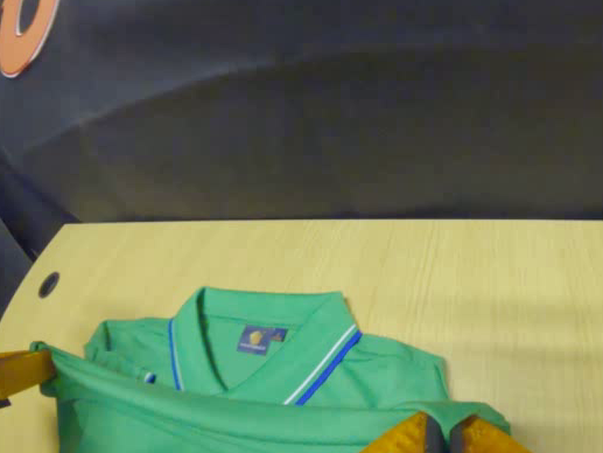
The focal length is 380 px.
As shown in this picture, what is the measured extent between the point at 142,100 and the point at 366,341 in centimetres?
33.9

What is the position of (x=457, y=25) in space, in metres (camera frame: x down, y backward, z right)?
(-0.155, -0.201, 0.088)

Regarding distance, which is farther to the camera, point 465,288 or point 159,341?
point 159,341

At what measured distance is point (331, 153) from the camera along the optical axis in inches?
12.78

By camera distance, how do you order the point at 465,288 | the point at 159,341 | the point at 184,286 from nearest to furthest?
the point at 465,288
the point at 159,341
the point at 184,286

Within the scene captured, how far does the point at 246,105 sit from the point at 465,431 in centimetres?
31.0

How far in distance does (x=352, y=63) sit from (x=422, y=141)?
9.1 cm

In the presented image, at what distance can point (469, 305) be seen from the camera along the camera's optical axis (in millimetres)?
248

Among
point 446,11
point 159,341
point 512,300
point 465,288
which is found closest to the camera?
point 446,11

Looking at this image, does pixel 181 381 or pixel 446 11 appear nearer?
pixel 446 11

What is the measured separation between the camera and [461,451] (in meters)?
0.09

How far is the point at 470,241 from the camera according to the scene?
0.984 ft

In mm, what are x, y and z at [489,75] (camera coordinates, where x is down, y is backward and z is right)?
(-123, -218, 120)

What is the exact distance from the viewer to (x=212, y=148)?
1.200ft

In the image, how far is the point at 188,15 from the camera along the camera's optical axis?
10.64 inches

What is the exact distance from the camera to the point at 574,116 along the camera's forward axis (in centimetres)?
20.9

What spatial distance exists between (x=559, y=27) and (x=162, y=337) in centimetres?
41.9

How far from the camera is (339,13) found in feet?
0.75

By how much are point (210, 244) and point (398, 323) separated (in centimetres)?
24.3

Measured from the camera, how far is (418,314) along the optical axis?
10.20 inches

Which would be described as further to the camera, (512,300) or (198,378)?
(198,378)

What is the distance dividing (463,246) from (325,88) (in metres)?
0.19

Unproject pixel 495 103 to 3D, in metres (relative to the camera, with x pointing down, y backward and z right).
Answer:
(-0.105, -0.232, 0.131)
